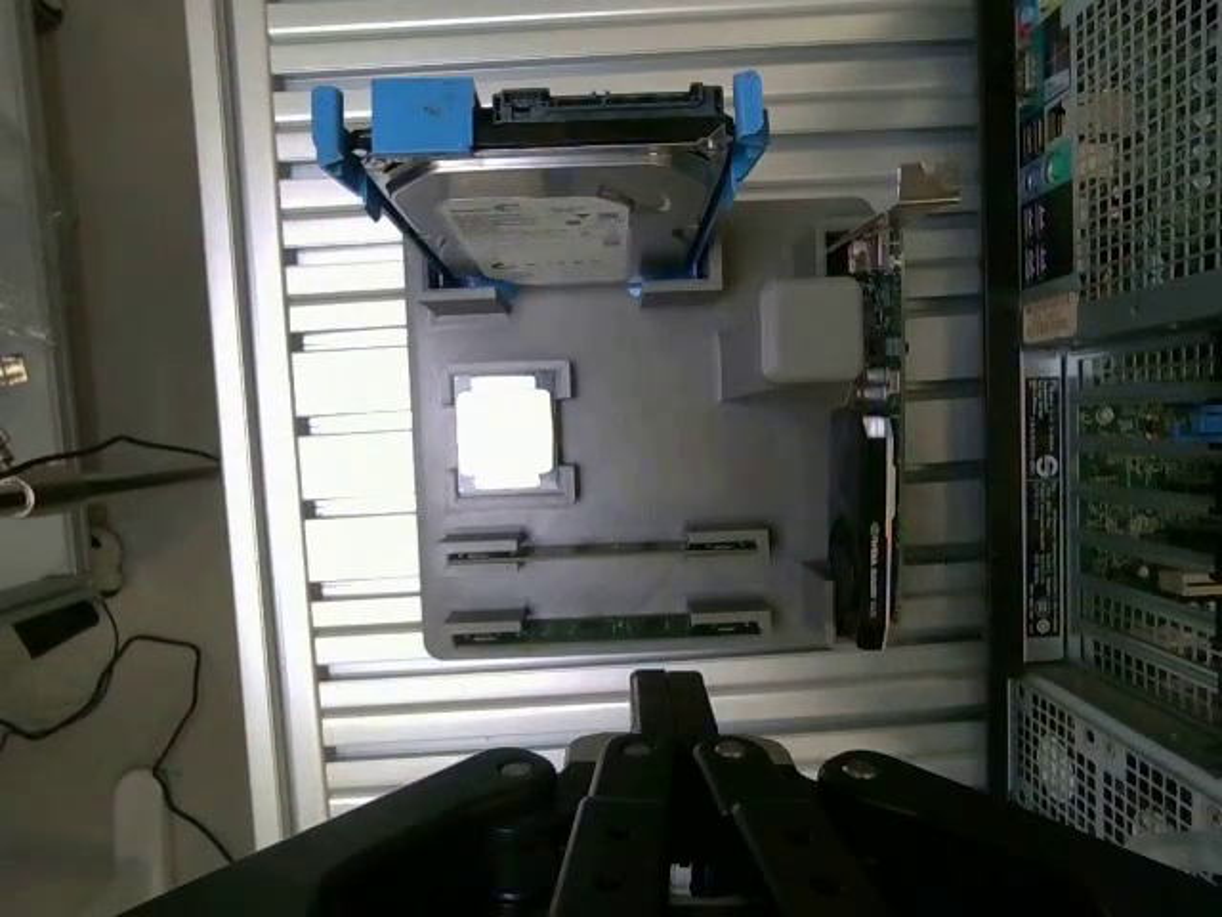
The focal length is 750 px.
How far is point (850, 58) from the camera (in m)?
0.348
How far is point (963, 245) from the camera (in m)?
0.351
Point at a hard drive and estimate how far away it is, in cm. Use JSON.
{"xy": [541, 190], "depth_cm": 21.7}
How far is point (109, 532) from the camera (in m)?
1.206
